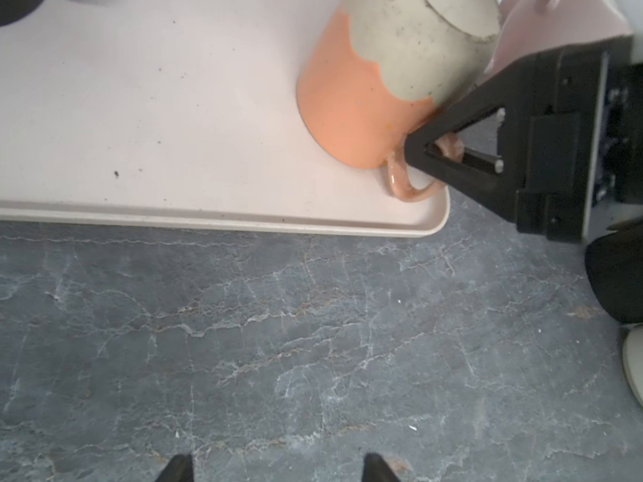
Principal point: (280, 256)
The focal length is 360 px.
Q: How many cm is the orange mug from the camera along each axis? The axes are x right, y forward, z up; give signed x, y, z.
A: (6.1, 18.5, 9.8)
